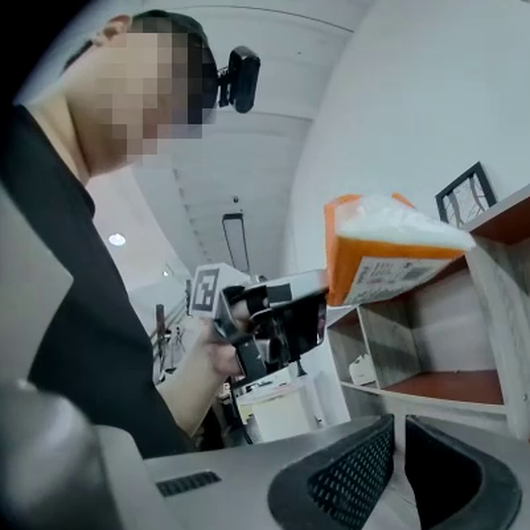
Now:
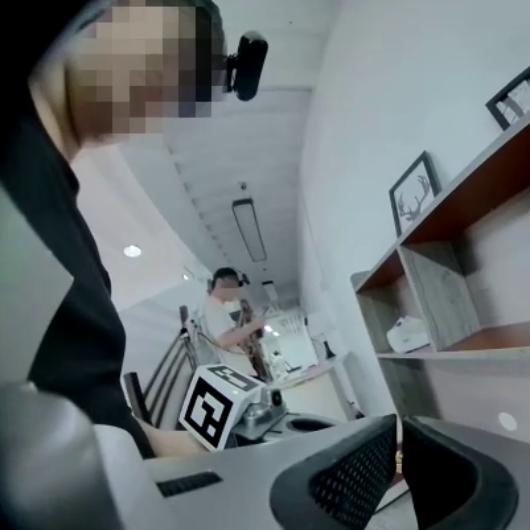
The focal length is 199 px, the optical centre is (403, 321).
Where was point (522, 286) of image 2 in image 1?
[450, 344]
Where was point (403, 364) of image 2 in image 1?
[363, 392]
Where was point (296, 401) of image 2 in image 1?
[266, 416]
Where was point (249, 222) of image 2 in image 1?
[236, 236]
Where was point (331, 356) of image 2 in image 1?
[302, 374]
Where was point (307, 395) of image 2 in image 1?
[277, 411]
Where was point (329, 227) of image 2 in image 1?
[311, 257]
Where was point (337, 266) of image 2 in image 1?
hidden
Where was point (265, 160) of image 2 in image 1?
[259, 179]
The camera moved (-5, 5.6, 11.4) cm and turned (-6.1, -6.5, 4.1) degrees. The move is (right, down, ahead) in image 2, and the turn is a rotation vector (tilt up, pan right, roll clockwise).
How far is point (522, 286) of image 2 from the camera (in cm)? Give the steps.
In image 1: (450, 344)
Lens distortion: too large to triangulate
Depth by eye ≈ 30.8 cm
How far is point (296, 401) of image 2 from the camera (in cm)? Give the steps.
In image 1: (266, 416)
Lens distortion: too large to triangulate
Depth by eye ≈ 95.2 cm
